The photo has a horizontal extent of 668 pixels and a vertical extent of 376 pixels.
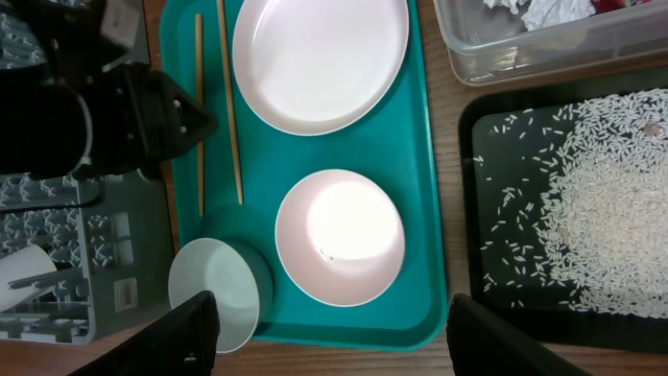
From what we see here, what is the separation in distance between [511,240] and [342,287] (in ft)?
0.510

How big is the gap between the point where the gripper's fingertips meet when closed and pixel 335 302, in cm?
22.5

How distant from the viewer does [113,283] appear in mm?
366

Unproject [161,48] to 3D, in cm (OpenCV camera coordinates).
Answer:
(-20.8, -17.0, 41.2)

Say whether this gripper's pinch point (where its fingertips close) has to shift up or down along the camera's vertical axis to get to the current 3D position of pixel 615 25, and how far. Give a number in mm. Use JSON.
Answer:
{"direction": "up", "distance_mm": 124}

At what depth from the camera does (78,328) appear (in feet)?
1.247

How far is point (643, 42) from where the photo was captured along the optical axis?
0.243 meters

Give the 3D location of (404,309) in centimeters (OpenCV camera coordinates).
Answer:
(7.0, 11.7, 32.1)

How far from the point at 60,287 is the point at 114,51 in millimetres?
421

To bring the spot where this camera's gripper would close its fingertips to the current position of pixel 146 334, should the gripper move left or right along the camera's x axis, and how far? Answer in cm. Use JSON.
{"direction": "left", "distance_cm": 3.7}

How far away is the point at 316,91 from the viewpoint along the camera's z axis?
0.343 metres

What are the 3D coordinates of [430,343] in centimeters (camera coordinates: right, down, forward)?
(9.3, 14.6, 31.4)

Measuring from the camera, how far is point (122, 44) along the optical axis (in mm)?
253

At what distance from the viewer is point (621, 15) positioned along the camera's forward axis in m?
0.173

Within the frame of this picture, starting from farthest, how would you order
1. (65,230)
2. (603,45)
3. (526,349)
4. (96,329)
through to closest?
(65,230), (96,329), (603,45), (526,349)

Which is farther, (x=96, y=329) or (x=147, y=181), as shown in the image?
(x=147, y=181)

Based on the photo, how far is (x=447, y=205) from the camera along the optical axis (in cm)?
30.2

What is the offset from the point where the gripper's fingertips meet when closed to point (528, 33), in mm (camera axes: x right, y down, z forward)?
(111, -120, 93)

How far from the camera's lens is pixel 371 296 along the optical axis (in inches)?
11.81

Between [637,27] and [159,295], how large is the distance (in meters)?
0.505

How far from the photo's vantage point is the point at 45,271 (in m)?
0.470

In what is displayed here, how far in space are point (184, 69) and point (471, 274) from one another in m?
0.395

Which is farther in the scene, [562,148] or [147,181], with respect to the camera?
[147,181]

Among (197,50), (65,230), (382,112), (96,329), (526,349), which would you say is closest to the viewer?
(526,349)

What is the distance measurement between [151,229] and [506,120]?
1.332ft

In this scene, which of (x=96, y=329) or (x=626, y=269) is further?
(x=96, y=329)

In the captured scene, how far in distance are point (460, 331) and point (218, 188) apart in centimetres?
35.8
